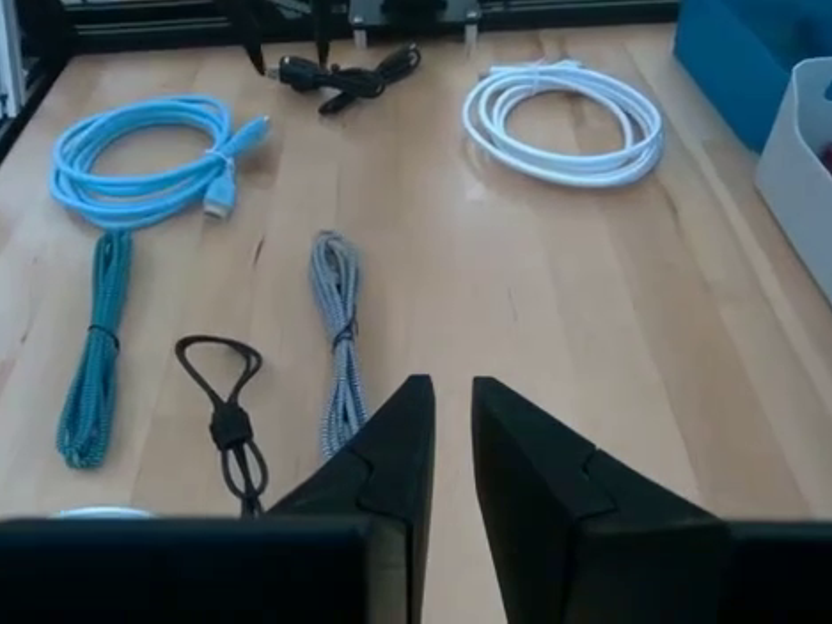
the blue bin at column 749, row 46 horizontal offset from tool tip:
right 24.4 centimetres
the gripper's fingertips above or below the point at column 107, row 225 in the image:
below
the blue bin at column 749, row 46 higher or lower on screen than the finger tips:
higher
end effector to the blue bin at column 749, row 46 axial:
36.3 centimetres
